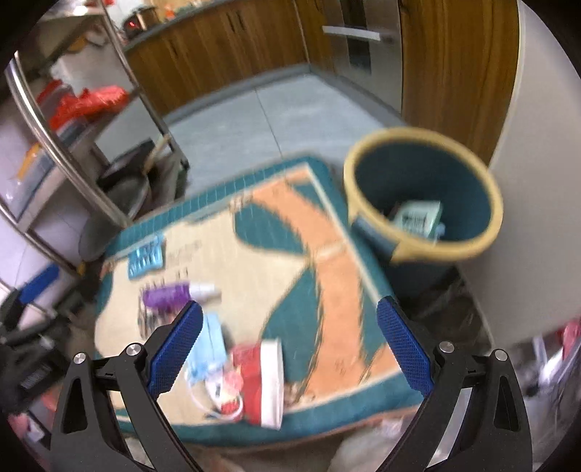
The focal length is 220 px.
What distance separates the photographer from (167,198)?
25.57 inches

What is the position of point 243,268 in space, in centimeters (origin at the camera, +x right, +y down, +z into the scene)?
(-6.5, 3.9, 29.8)

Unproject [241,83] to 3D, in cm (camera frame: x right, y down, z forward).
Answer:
(-35.3, -111.3, 127.7)

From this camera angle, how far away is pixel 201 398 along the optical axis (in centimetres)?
20.6

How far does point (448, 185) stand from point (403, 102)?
0.410 m

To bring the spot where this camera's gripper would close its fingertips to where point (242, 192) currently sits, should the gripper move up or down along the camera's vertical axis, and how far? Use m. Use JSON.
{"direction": "up", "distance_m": 0.119}

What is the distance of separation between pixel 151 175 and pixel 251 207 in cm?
68.4

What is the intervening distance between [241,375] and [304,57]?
1763mm

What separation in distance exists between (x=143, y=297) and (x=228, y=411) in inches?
8.20

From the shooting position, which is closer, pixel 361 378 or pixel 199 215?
pixel 361 378

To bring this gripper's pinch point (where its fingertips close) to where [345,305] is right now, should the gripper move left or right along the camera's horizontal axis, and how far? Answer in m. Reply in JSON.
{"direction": "right", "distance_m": 0.059}

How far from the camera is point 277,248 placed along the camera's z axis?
302 mm

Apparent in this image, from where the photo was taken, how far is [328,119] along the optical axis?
0.886m

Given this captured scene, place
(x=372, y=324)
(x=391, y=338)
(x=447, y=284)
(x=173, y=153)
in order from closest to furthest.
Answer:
(x=391, y=338)
(x=372, y=324)
(x=447, y=284)
(x=173, y=153)

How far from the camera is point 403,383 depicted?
0.570 ft

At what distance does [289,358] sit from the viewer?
0.220 metres

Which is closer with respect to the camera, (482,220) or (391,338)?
(391,338)

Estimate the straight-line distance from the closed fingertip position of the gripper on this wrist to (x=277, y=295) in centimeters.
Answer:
14.1

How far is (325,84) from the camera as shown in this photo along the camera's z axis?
3.791 feet

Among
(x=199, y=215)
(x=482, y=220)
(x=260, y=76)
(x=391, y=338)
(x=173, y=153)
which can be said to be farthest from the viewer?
(x=260, y=76)

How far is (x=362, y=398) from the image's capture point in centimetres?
17.7

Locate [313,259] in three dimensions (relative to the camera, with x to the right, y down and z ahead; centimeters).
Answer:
(2.8, 2.4, 27.9)

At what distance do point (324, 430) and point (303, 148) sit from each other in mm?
829

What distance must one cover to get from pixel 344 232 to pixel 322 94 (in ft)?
3.729

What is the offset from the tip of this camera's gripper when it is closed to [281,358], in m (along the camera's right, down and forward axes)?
(-0.011, 0.083, 0.075)

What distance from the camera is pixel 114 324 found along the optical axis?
0.947ft
